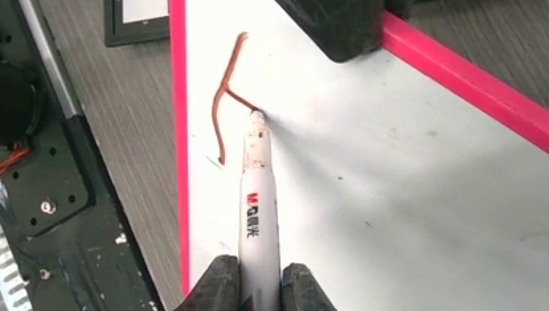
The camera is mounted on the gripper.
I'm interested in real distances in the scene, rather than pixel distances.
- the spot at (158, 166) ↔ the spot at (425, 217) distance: 285 millimetres.
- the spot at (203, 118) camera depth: 209 millimetres.
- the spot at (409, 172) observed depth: 154 millimetres.
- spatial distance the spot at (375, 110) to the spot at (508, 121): 36 millimetres.
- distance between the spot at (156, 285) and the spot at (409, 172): 295 millimetres.
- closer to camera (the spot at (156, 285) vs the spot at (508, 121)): The spot at (508, 121).
